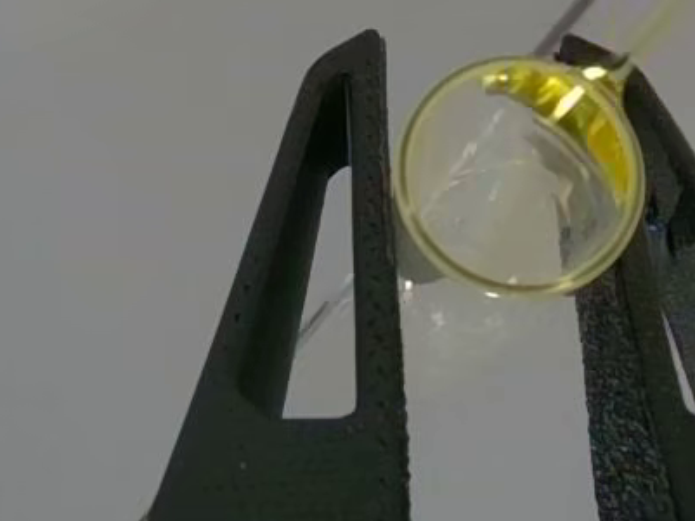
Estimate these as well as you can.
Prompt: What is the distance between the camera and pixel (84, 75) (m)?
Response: 0.448

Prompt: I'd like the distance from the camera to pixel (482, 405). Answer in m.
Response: 0.470

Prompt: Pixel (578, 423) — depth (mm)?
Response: 468

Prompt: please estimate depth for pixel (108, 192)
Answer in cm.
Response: 46.1

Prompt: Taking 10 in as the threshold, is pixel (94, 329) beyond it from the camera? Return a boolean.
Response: True

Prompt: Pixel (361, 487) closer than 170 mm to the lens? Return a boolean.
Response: True

